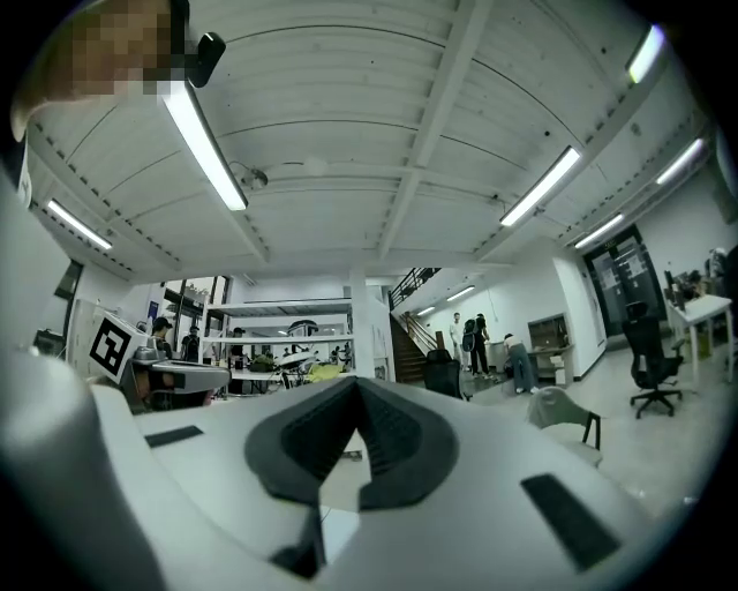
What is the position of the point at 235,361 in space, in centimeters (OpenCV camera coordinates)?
(-169.3, 93.9, 203.7)

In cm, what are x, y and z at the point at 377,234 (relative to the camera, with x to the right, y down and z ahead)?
(29.1, -88.2, 249.6)

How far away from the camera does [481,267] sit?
3.179 meters

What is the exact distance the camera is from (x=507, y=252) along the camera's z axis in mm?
2916

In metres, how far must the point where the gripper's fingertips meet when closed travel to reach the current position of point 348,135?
1.745

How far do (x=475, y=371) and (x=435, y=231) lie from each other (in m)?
3.356

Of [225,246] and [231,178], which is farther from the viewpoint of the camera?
[225,246]

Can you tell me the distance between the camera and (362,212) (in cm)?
206.5

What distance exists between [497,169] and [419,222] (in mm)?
1181

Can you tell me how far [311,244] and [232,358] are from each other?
204.9 centimetres

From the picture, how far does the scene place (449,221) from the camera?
2.225 meters

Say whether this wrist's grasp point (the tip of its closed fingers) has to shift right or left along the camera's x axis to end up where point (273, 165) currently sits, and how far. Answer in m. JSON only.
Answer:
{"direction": "left", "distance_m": 0.783}

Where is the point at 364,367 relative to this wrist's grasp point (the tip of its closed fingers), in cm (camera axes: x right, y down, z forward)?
(9.9, 91.9, 209.2)

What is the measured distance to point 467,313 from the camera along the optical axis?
14.803 feet

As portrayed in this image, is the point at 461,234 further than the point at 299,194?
Yes

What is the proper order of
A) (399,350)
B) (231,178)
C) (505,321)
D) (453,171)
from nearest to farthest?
1. (231,178)
2. (453,171)
3. (505,321)
4. (399,350)

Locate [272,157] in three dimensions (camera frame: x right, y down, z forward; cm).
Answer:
(-77.8, -124.9, 125.2)

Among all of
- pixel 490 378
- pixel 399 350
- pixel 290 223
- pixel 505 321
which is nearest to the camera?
pixel 290 223

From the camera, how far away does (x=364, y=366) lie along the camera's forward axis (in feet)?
7.222

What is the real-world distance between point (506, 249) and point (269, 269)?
4.529 meters

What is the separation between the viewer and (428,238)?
263.4cm

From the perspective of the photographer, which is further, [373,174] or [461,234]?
[461,234]

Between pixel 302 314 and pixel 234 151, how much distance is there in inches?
83.68

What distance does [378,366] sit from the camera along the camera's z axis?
4316 mm

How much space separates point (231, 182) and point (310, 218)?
111.1 cm

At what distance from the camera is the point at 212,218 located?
1759 mm

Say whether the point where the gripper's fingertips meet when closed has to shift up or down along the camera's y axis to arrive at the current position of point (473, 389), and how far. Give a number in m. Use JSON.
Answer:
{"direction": "down", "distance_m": 1.663}
